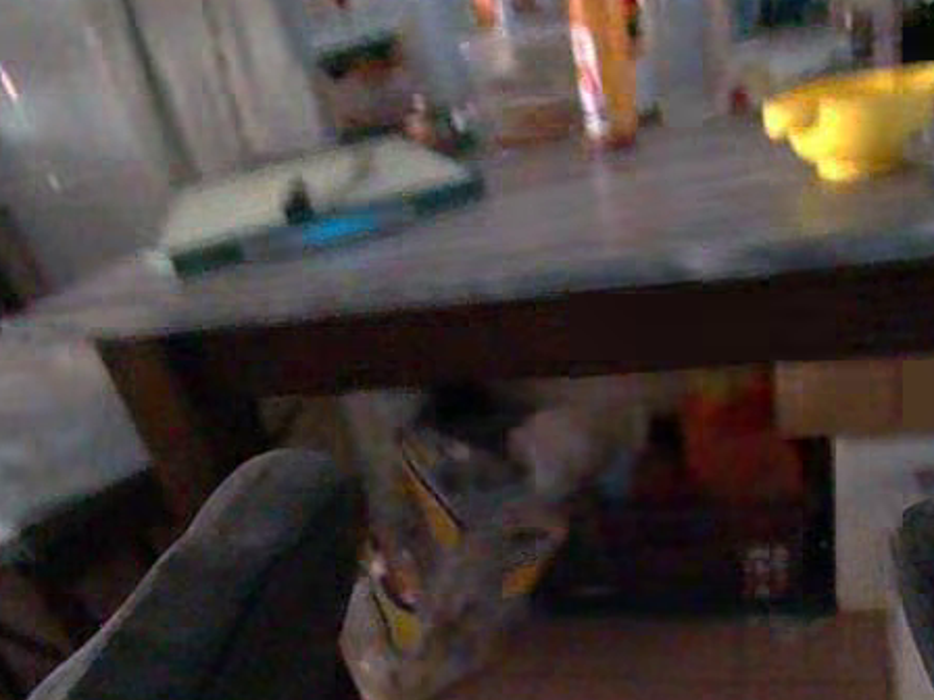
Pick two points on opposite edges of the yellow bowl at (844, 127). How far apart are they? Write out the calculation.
Real size ≈ 10.6 cm
Edges: (772, 139), (933, 114)
Apparent size = √((933 - 772)² + (139 - 114)²) = 163 px
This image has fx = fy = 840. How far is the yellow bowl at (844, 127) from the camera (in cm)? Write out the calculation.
Depth = focal length × real size / apparent size = 840 × 10.6 / 163 = 54.6 cm
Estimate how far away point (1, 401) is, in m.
0.922
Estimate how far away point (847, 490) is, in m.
1.067
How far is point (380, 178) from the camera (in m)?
0.781
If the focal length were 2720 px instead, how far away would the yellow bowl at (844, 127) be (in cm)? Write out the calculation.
Depth = focal length × real size / apparent size = 2720 × 10.6 / 163 = 176.9 cm
